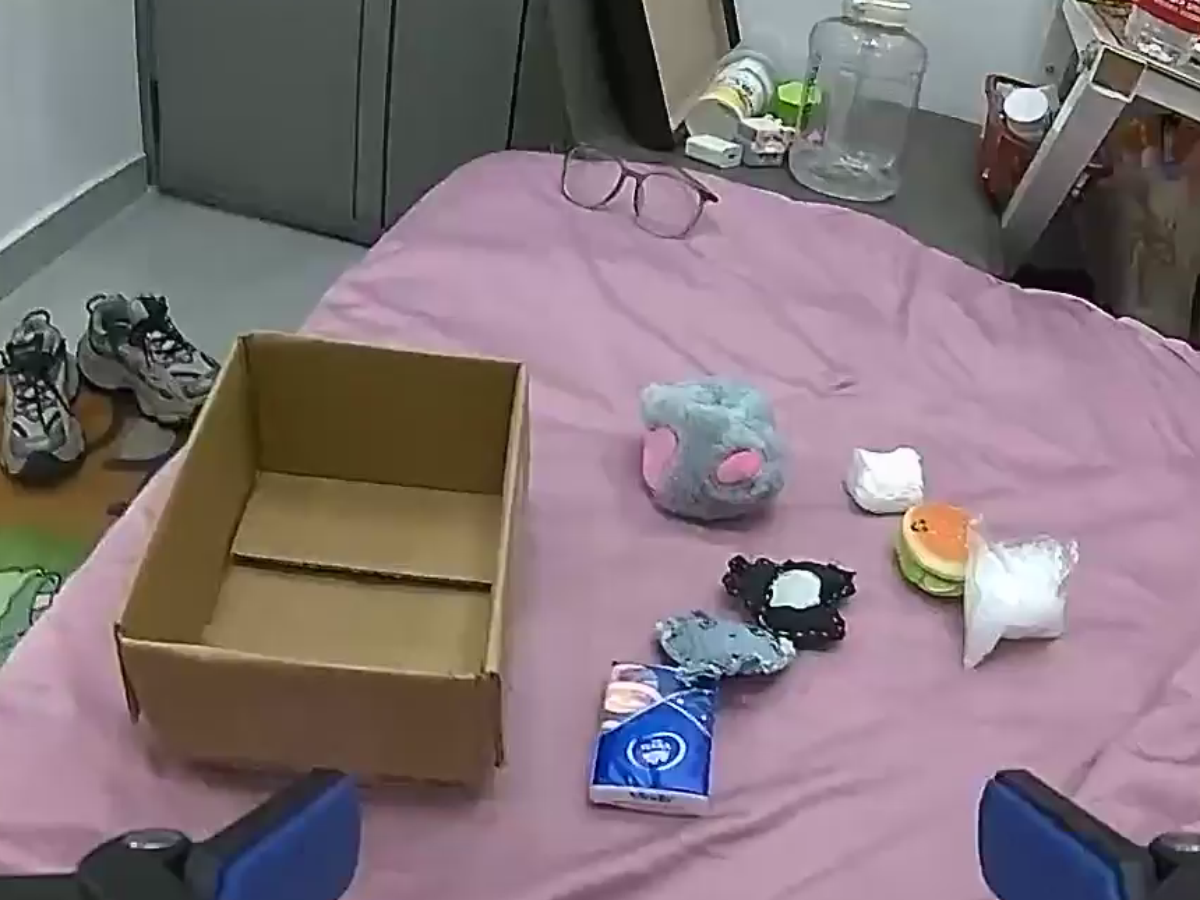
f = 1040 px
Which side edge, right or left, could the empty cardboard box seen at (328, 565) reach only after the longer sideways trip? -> Right.
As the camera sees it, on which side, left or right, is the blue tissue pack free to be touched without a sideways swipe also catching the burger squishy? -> Left.
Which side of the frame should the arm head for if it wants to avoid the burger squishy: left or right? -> Left.
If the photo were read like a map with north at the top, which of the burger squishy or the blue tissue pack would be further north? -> The burger squishy.
